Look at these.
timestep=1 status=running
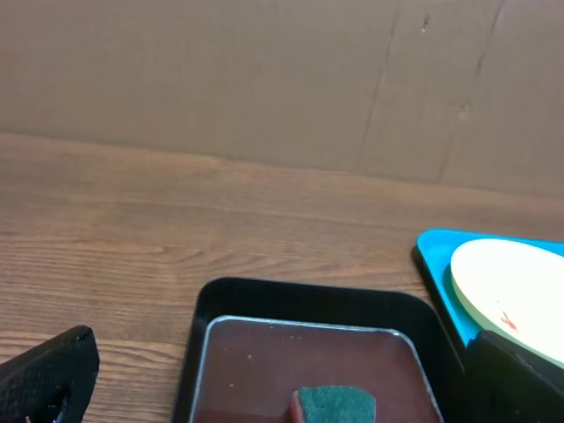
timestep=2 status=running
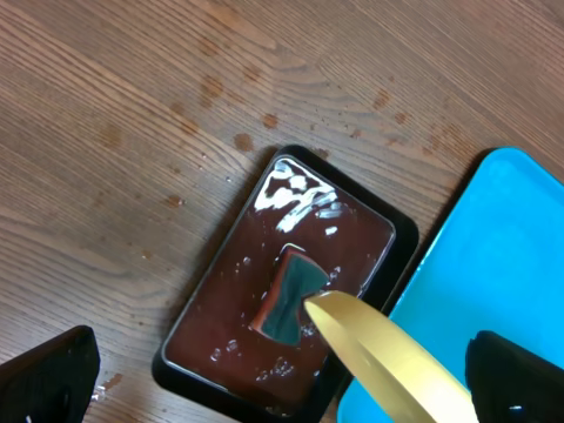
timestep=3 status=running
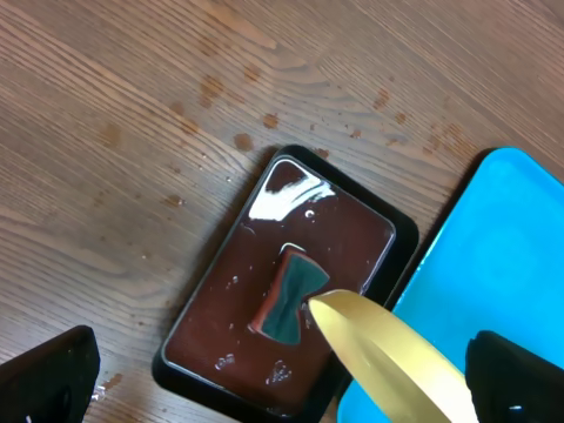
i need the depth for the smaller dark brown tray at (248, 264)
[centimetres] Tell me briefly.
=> About 41.2 cm.
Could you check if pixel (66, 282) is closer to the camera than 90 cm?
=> Yes.
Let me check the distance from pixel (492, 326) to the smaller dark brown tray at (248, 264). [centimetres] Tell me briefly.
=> About 33.5 cm.
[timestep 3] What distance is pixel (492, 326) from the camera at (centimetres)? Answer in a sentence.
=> The camera is 49.4 cm from pixel (492, 326).
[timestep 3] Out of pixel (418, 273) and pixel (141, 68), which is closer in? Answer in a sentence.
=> That would be pixel (141, 68).
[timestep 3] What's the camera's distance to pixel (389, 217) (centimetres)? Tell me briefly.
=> 44.8 cm from the camera.
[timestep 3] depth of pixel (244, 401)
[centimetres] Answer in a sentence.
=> Its depth is about 41.7 cm.
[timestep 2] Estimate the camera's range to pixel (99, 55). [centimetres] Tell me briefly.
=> 37.0 cm, roughly.
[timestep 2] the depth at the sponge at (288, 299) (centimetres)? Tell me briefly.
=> About 40.6 cm from the camera.
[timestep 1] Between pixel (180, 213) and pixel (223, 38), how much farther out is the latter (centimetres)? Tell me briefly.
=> Roughly 7.5 cm farther from the camera.
